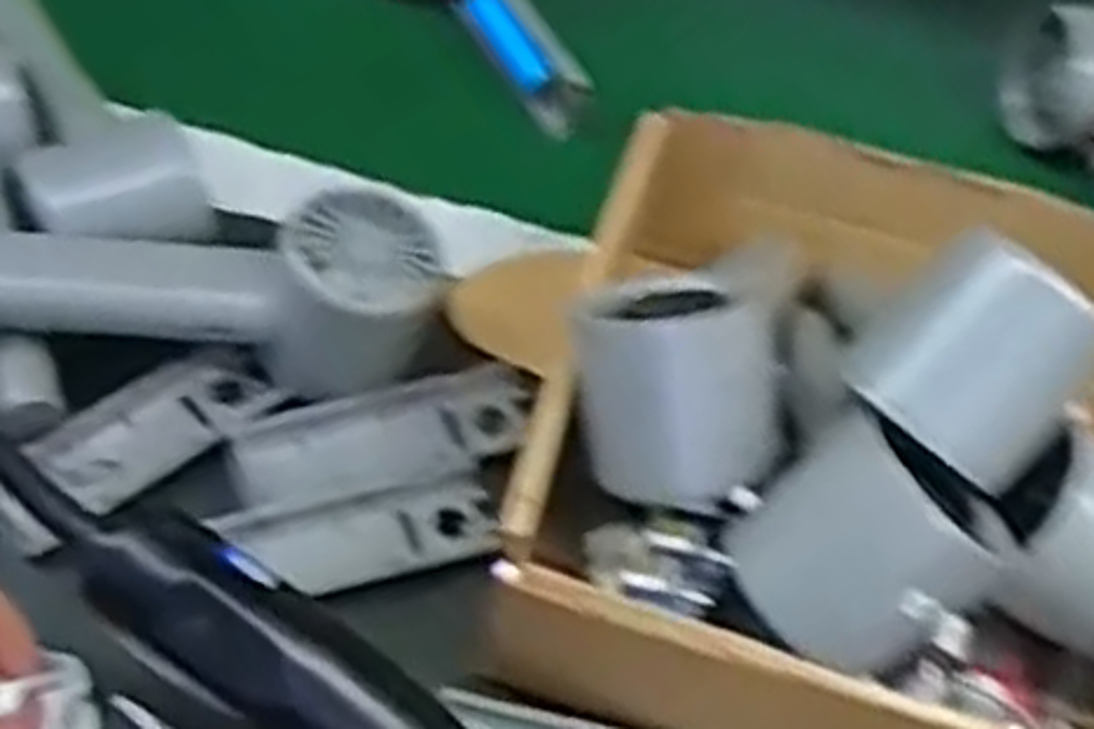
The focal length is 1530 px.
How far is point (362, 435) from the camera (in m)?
0.516
